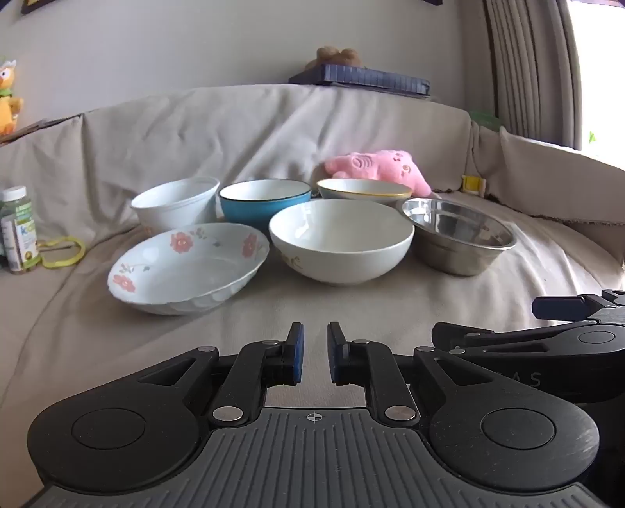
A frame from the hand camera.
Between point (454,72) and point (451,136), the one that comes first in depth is point (451,136).
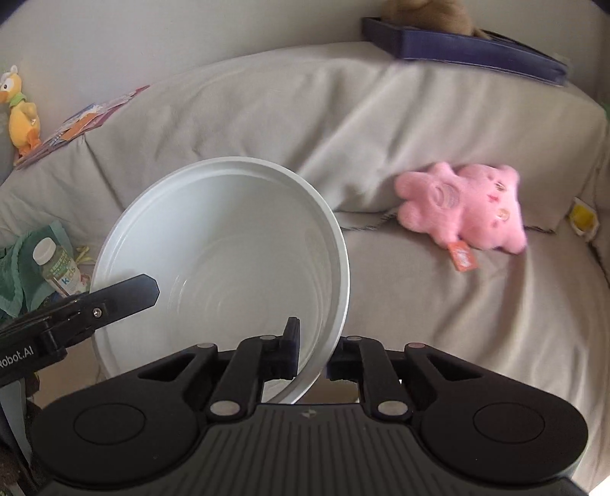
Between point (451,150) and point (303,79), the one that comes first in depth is point (303,79).
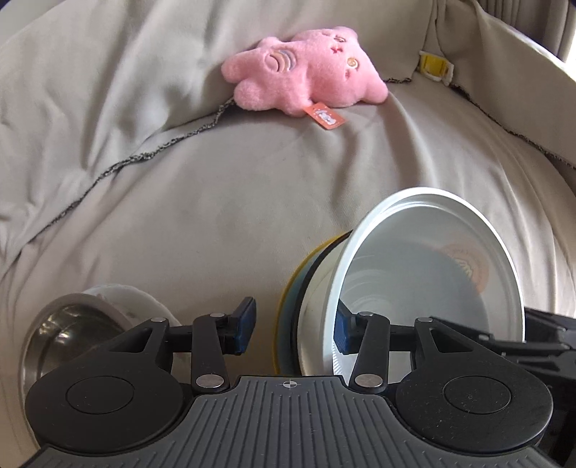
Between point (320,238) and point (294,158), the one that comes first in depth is point (320,238).
